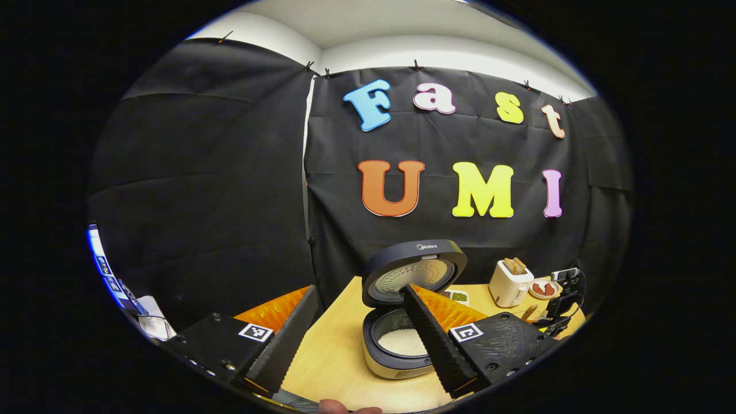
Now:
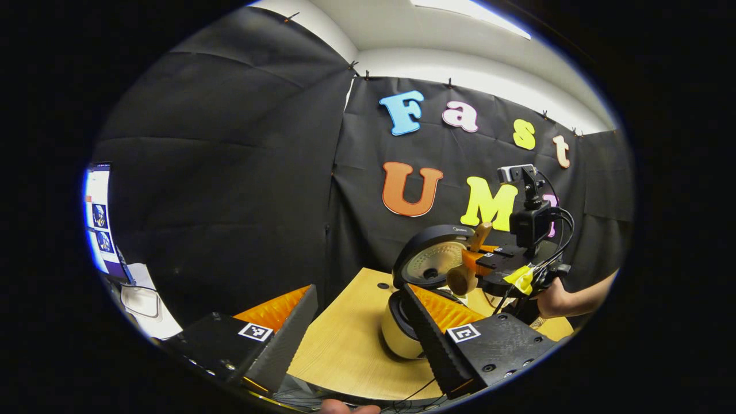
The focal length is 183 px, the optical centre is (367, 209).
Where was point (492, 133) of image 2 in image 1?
[473, 110]
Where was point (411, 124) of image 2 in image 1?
[381, 116]
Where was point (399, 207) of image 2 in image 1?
[382, 209]
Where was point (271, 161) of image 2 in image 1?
[236, 183]
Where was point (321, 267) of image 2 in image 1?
[312, 278]
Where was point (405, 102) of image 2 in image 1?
[370, 94]
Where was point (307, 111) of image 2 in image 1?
[264, 124]
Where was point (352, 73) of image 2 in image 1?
[311, 75]
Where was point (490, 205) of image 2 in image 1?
[483, 191]
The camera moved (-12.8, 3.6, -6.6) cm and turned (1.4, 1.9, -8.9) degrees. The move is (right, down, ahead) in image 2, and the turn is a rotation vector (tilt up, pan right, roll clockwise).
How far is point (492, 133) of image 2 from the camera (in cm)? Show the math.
Match in image 1: (473, 110)
Lens distortion: too large to triangulate
Depth by eye ≈ 81.9 cm
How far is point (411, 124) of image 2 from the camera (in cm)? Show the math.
Match in image 1: (381, 116)
Lens distortion: too large to triangulate
Depth by eye ≈ 93.0 cm
